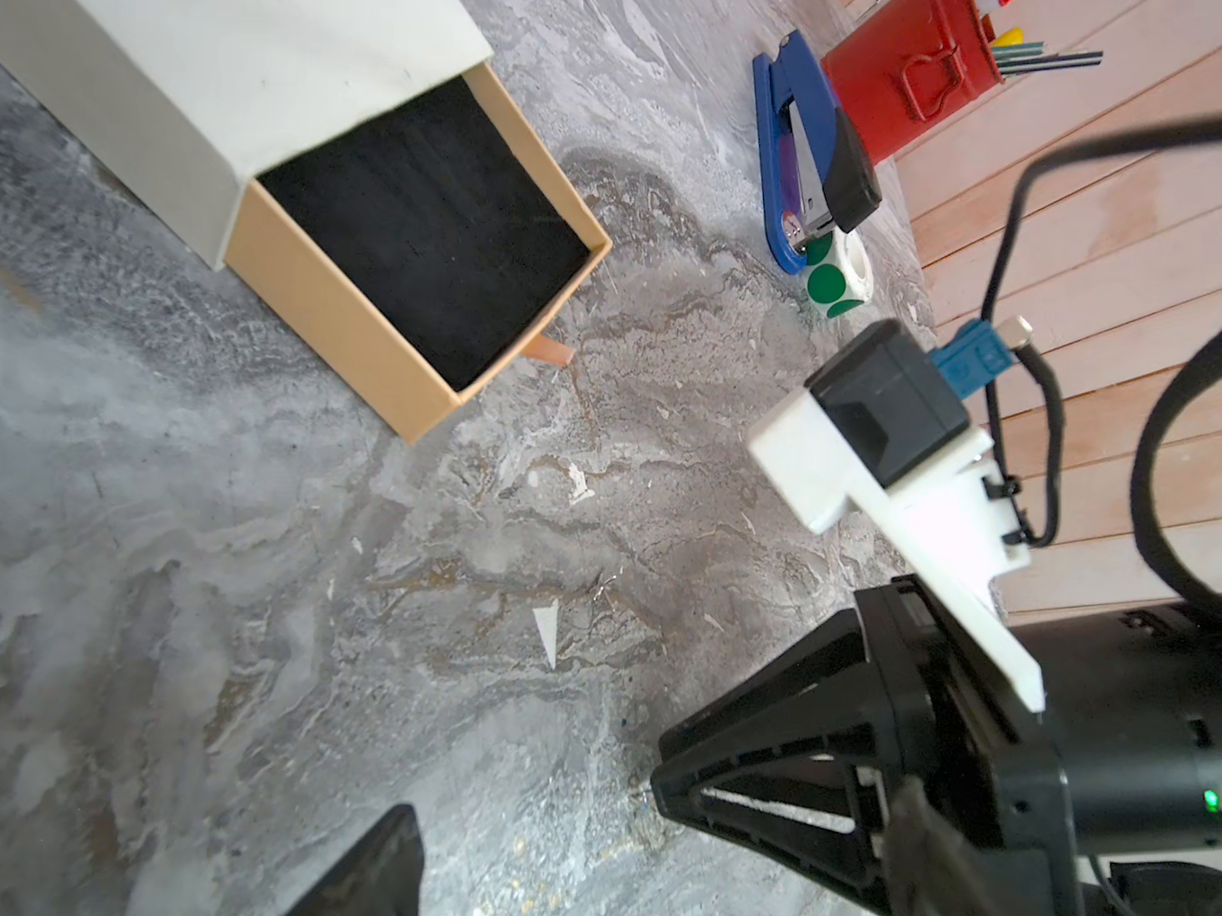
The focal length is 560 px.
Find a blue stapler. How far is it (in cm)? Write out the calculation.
Position in the image: (821, 186)
Edge pixels: (760, 166), (853, 127)
Size in pixels = √((853 - 760)² + (166 - 127)²) = 101 px
Actual size ≈ 5.8 cm
Distance from the camera = focal length × actual size / size in pixels = 560 × 5.8 / 101 = 32.2 cm
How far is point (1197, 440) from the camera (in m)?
0.523
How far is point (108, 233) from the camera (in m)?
0.121
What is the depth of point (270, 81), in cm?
11.6
